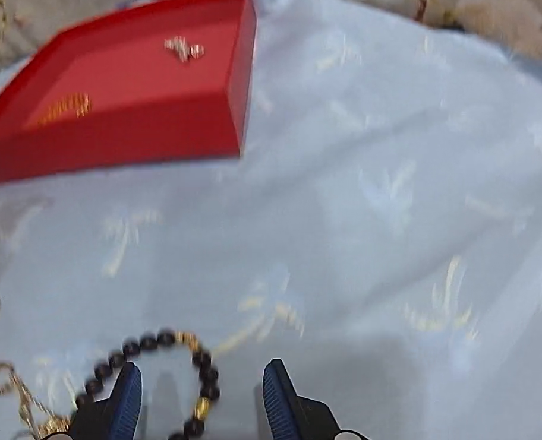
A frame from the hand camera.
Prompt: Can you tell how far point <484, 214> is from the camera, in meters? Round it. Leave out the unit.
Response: 0.20

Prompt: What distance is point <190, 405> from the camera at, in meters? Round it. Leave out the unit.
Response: 0.13

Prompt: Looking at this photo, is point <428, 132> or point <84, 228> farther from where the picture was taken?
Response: point <428, 132>

